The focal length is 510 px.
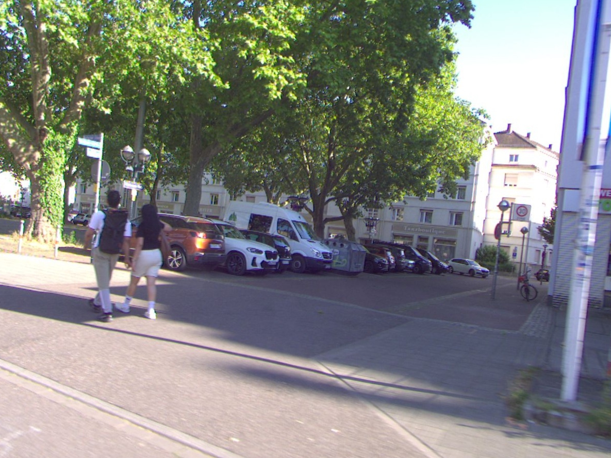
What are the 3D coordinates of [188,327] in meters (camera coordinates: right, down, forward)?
(-1.69, 1.37, 7.23)

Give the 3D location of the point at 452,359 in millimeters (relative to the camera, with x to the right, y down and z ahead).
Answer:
(1956, 1667, 6753)

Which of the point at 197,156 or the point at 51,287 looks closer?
the point at 51,287

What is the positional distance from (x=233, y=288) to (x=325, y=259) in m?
8.96

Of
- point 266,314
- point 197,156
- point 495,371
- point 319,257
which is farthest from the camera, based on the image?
point 197,156

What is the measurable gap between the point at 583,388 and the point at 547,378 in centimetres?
38

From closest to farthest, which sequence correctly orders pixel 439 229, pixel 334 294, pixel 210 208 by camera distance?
pixel 334 294 < pixel 439 229 < pixel 210 208

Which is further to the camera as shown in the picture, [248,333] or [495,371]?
[248,333]

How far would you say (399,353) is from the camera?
22.6 ft

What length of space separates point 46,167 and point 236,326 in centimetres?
1276

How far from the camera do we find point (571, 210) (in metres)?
17.1

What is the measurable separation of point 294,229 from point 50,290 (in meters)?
12.9

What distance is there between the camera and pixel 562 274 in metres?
17.3

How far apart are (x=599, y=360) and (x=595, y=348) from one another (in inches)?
63.0

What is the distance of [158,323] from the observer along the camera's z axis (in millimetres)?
7229

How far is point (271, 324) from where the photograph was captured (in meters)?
8.26

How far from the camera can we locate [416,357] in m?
6.71

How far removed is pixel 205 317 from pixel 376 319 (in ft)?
12.2

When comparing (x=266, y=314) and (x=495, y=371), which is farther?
(x=266, y=314)

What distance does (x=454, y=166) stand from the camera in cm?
4062

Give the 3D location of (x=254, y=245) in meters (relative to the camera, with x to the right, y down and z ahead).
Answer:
(-1.71, 0.53, 17.06)

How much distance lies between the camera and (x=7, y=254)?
1485cm

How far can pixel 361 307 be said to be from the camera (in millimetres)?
12365
